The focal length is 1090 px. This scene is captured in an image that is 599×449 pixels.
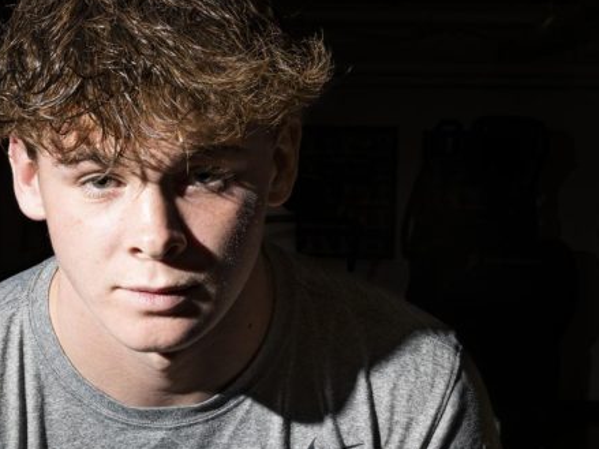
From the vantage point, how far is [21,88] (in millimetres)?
871

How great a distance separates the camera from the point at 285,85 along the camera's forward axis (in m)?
0.90

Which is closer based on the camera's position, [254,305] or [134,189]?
[134,189]

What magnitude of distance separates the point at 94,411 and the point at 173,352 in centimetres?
11

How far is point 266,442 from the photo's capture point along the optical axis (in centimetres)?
99

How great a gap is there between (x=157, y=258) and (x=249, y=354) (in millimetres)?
203

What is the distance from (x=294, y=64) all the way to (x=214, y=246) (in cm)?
18

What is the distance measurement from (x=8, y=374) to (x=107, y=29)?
0.33 meters

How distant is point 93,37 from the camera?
85cm

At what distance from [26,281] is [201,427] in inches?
9.3

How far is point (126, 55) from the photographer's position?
2.76 feet

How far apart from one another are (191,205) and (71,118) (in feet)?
0.38

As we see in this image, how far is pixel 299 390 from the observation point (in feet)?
3.31

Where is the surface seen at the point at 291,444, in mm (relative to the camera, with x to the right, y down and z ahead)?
(-7, 201, 994)

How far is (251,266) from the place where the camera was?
0.91m

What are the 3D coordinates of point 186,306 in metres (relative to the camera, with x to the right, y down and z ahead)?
(-0.09, 0.06, 0.86)

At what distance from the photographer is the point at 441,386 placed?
3.29 feet

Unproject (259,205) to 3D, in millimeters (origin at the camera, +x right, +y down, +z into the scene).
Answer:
(-32, -16, 896)

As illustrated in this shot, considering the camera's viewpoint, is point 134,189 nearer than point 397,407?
Yes

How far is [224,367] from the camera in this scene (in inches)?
38.4
